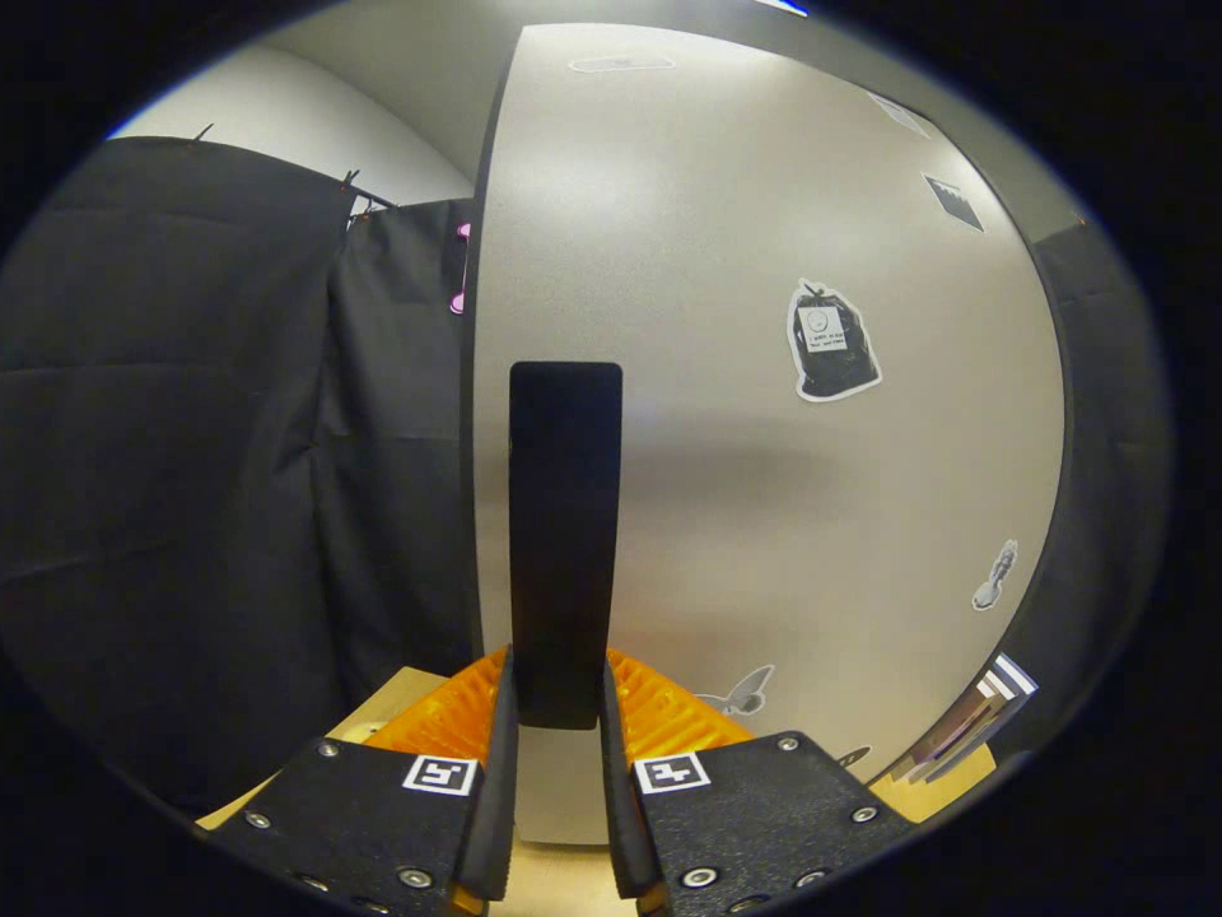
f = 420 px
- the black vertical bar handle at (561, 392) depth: 103 mm.
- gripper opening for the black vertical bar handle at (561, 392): 28 mm.
